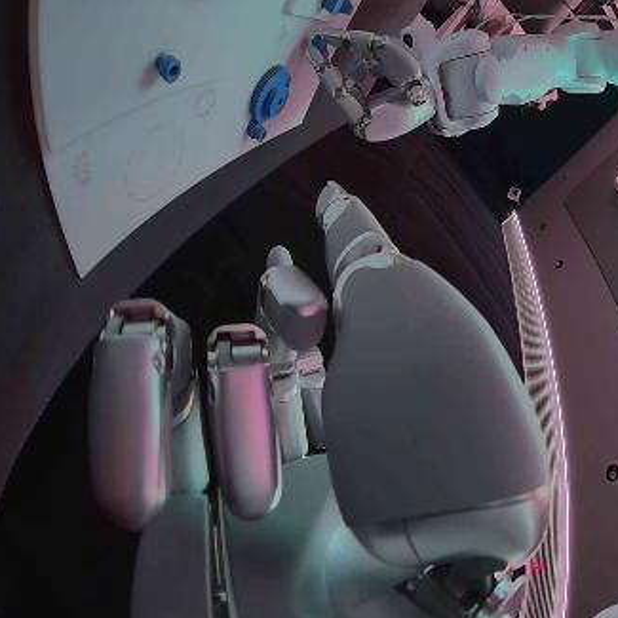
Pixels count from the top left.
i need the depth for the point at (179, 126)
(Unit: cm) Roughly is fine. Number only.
19
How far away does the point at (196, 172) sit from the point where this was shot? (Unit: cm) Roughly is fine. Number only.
26
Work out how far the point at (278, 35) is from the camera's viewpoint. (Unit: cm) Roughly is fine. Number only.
20
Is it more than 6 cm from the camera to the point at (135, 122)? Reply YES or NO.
YES
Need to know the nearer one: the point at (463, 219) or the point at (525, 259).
point at (463, 219)
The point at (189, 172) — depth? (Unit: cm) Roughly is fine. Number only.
25
